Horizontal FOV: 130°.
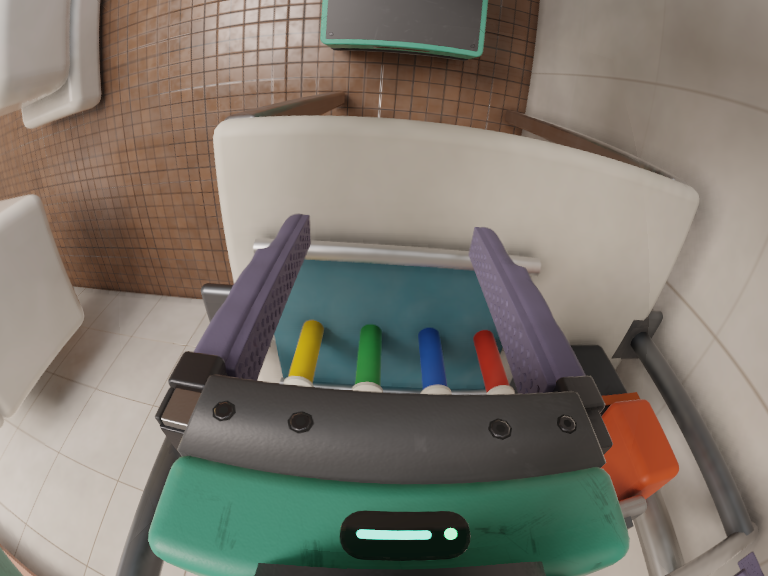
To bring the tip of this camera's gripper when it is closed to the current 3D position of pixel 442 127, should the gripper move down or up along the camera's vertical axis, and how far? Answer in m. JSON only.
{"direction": "up", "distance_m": 0.122}

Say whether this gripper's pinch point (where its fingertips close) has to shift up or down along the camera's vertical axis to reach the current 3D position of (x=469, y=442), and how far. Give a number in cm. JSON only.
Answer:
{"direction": "down", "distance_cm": 5.4}

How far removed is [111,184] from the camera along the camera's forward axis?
1066 mm

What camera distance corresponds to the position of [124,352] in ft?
3.52

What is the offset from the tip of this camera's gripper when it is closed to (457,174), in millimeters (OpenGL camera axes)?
(66, 81, -137)

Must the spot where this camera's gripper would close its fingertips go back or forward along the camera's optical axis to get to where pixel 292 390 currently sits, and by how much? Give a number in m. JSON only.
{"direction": "back", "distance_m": 0.104}

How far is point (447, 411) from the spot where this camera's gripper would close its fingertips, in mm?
117

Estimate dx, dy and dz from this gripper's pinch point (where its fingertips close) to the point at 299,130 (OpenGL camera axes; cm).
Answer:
(-8.2, 11.8, -11.6)

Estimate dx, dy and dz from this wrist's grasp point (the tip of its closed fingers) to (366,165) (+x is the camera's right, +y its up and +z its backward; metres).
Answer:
(-0.020, 0.087, -0.135)

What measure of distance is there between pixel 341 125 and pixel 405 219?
0.11 meters

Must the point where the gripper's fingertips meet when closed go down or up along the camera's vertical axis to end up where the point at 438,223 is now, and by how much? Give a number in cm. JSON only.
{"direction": "up", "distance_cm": 3.8}

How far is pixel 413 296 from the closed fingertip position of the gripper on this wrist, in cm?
21.2

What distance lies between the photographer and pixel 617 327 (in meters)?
0.41

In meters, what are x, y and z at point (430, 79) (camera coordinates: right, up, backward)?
(0.144, 0.645, -0.903)

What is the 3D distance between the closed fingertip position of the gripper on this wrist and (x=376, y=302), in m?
0.22

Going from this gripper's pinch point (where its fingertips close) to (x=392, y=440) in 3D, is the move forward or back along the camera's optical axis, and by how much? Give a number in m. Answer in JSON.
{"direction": "back", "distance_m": 0.111}

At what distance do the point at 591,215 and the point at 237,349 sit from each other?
1.216ft

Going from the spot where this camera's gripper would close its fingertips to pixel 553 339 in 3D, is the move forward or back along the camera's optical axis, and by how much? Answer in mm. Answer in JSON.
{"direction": "back", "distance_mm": 72}

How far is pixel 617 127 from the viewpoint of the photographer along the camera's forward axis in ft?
1.65

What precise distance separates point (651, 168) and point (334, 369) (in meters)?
0.54
